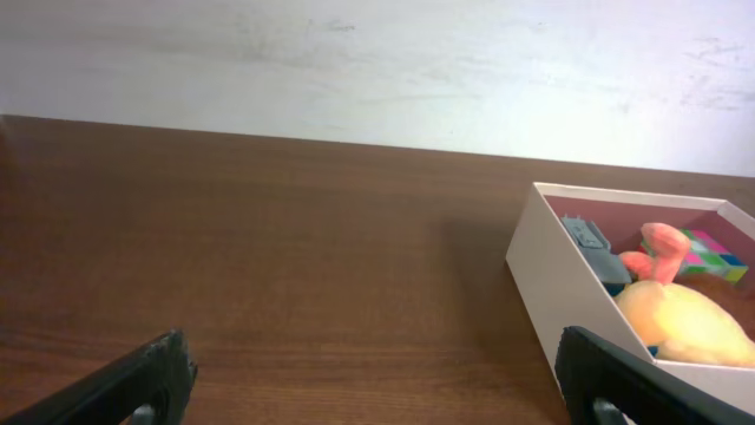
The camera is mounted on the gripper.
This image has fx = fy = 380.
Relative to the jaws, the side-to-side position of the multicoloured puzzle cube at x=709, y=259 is thirty centimetres right.
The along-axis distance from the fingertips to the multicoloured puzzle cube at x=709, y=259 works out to twenty-two centimetres.
